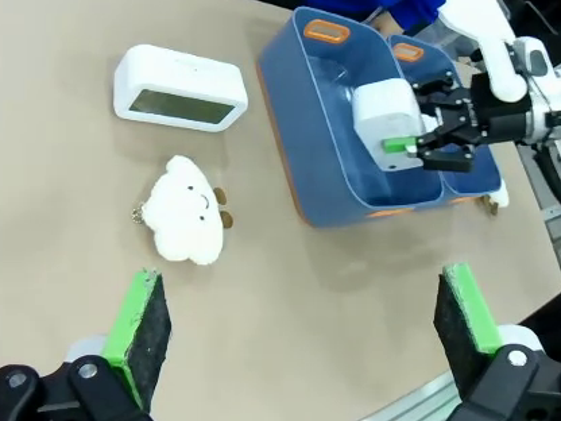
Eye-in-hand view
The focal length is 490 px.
- Depth estimate for the white clock seen at (x=162, y=85), please. (in millimeters)
- 452 millimetres or so.
- What would a ruler say the white clock seen at (x=162, y=85) is, lengthwise? (in millimeters)
- I'd put the white clock seen at (x=162, y=85) at 141 millimetres.
